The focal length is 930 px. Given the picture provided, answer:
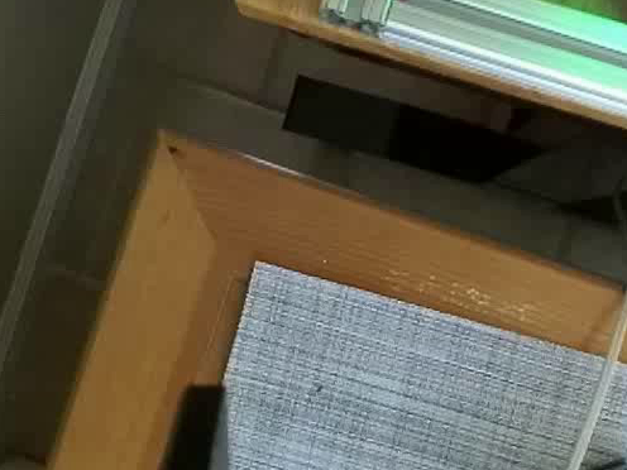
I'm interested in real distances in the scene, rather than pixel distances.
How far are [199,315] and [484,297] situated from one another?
204 millimetres

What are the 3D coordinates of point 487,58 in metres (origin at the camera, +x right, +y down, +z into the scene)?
(0.099, -0.100, 0.537)

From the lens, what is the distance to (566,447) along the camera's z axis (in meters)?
0.650

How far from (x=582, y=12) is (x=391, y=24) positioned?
11.1 centimetres

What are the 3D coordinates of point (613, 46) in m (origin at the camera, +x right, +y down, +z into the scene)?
(0.170, -0.106, 0.536)

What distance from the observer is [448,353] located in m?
0.654

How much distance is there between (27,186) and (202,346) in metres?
0.632

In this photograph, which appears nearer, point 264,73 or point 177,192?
point 177,192

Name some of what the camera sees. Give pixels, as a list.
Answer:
- cord (590, 415)

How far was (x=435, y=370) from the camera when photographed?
65.4 cm

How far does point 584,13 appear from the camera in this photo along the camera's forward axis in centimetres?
53.9

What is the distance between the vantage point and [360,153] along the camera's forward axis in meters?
1.246

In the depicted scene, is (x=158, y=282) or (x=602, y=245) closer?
(x=158, y=282)

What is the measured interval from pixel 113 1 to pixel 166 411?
0.755 metres

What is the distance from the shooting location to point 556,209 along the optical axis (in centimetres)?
122.2

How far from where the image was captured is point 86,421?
2.174ft

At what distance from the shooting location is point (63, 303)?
1296 millimetres

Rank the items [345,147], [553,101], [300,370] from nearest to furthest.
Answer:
[553,101] → [300,370] → [345,147]
